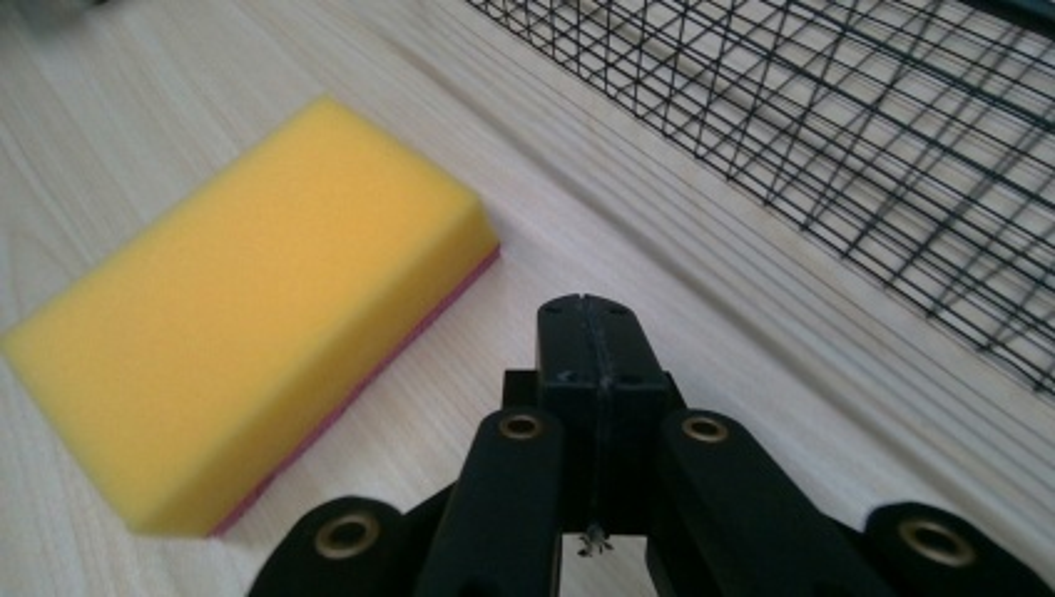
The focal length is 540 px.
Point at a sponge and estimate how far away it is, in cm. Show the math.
Position in the image: (187, 364)
Edge pixels: (78, 457), (449, 177)
Size in pixels = √((449 - 78)² + (457 - 177)²) = 465 px
True size ≈ 10.5 cm
Distance = focal length × true size / size in pixels = 540 × 10.5 / 465 = 12.2 cm
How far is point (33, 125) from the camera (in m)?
0.221
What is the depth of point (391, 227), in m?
0.137
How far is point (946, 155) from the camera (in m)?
0.163
